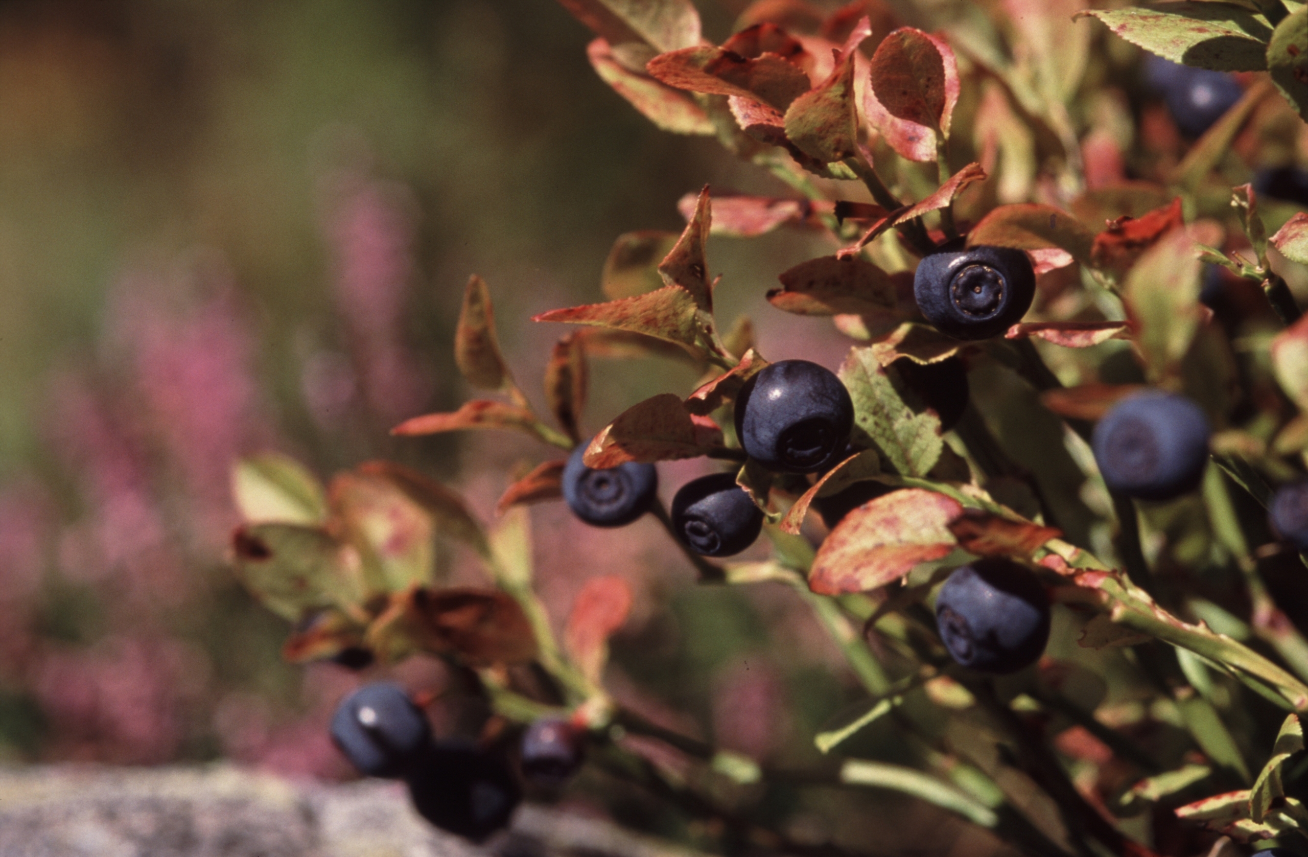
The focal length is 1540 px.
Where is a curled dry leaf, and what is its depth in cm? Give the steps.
Pixel: (884, 542)
Edge pixels: (809, 582), (958, 503)
Size in pixels = √((958 − 809)² + (582 − 503)²) = 169 px
Actual size ≈ 1.1 cm
Distance from the camera = focal length × actual size ÷ size in pixels = 1540 × 1.1 ÷ 169 = 10.0 cm
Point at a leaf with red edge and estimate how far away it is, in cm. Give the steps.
Pixel: (641, 316)
Edge pixels: (534, 316), (699, 318)
Size in pixels = √((699 − 534)² + (318 − 316)²) = 165 px
Actual size ≈ 1.1 cm
Distance from the camera = focal length × actual size ÷ size in pixels = 1540 × 1.1 ÷ 165 = 10.3 cm
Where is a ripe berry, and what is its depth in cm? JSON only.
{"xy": [794, 418], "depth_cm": 10.1}
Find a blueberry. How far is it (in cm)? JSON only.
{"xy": [993, 617], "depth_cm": 10.4}
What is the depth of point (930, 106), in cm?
10.8
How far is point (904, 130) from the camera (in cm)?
11.1
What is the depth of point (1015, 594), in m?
0.104
